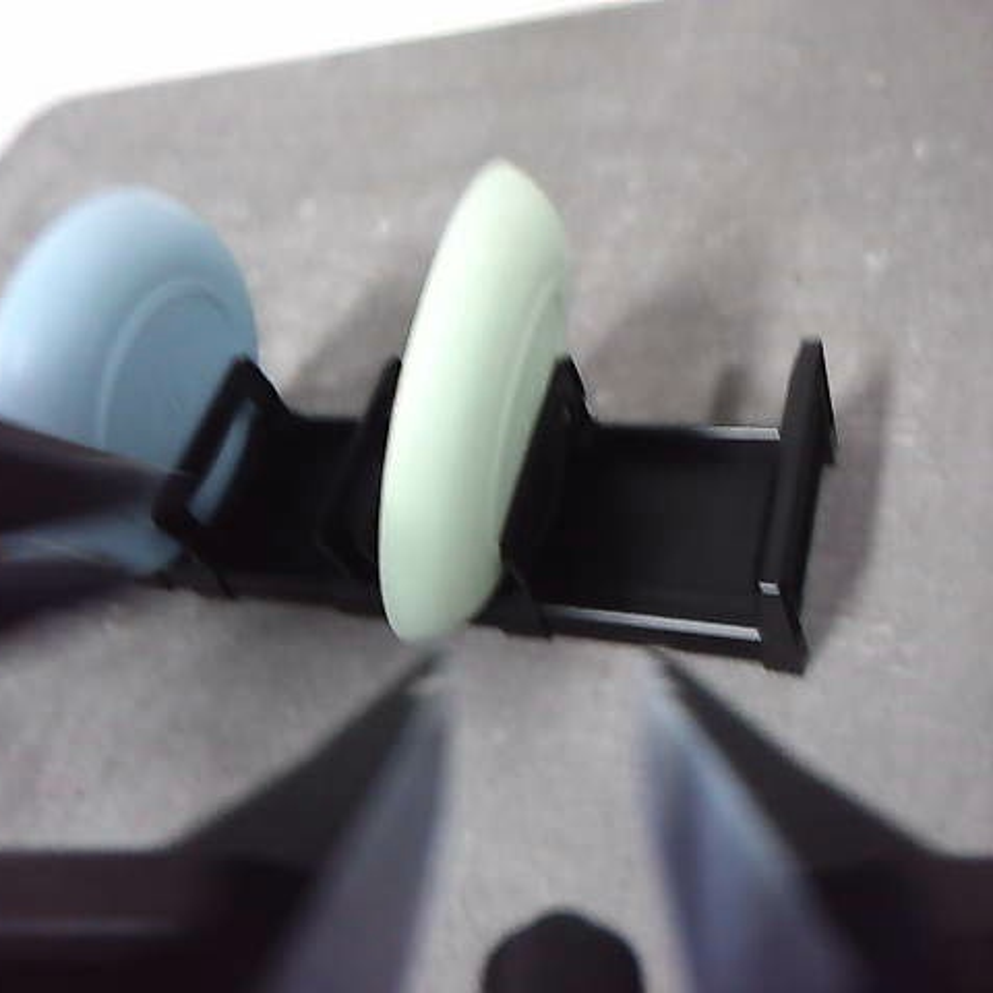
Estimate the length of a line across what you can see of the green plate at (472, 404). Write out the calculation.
True span ≈ 17.9 cm
Opposite edges: (399, 639), (535, 185)
Span in pixels = √((535 − 399)² + (639 − 185)²) = 474 px
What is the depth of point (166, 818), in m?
0.457
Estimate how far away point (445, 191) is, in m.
0.658
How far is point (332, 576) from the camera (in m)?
0.480
